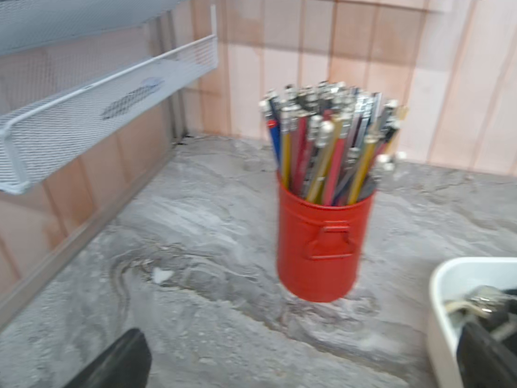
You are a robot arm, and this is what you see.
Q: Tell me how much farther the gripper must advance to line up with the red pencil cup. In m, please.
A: 0.143m
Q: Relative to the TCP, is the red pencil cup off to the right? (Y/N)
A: Y
